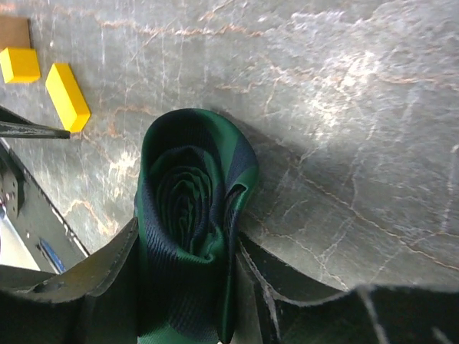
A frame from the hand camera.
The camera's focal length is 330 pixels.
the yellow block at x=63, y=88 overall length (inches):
2
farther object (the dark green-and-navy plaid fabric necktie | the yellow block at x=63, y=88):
yellow block
